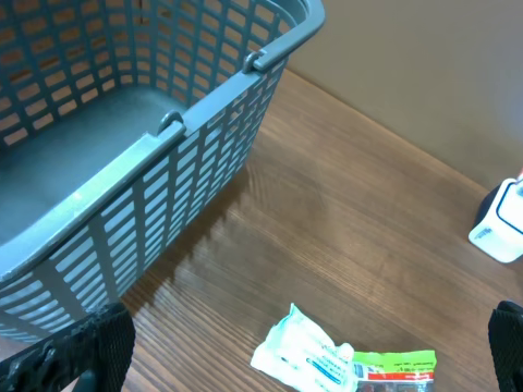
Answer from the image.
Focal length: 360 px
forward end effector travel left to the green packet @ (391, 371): 0.218 meters
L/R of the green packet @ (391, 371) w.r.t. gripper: right
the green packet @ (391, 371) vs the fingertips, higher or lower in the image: lower
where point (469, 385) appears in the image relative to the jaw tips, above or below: below
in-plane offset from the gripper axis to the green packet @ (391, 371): 0.093 meters to the right, 0.306 meters down
